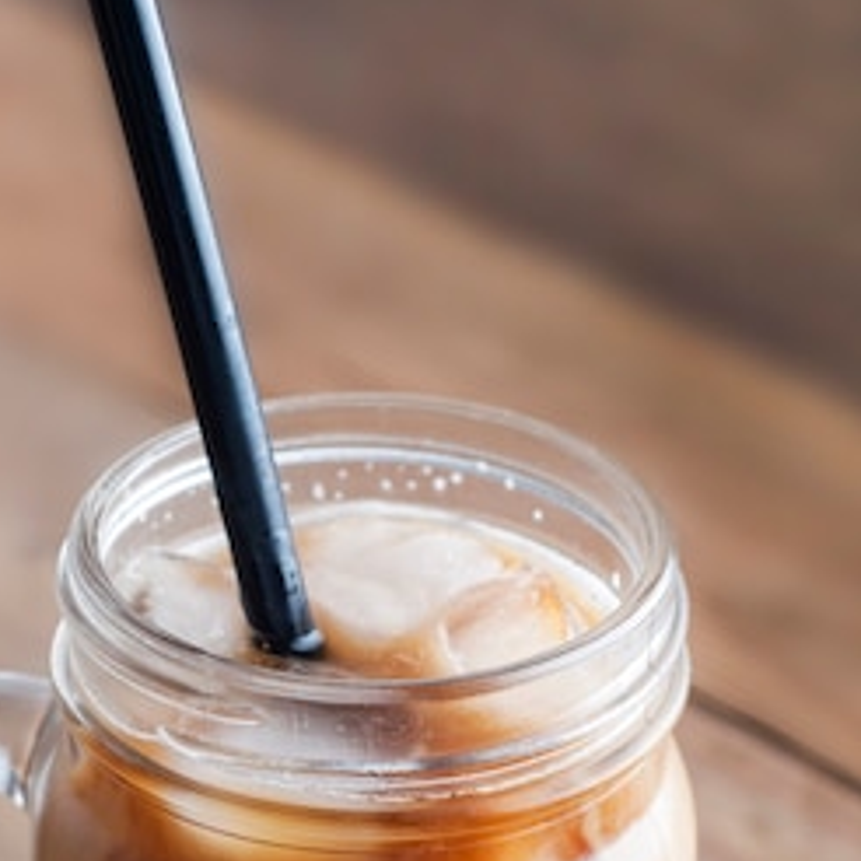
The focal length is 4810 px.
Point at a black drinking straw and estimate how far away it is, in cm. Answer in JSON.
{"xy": [194, 288], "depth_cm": 51.8}
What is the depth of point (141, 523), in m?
0.56
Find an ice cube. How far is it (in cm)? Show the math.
Position in the image: (386, 582)
Endpoints: (313, 603), (495, 547)
Span in pixels = sqrt((495 - 313)**2 + (603 - 547)**2) = 190 px
Real span ~ 2.2 cm
Depth = focal length * real span / span in pixels = 4810 * 2.2 / 190 = 55.7 cm
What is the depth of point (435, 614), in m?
0.54
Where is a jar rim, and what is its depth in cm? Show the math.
Position in the image: (435, 449)
Endpoints: (64, 554), (680, 582)
Span in pixels = sqrt((680 - 64)**2 + (582 - 554)**2) = 617 px
Real span ~ 7.1 cm
Depth = focal length * real span / span in pixels = 4810 * 7.1 / 617 = 55.4 cm
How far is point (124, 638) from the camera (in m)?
0.52
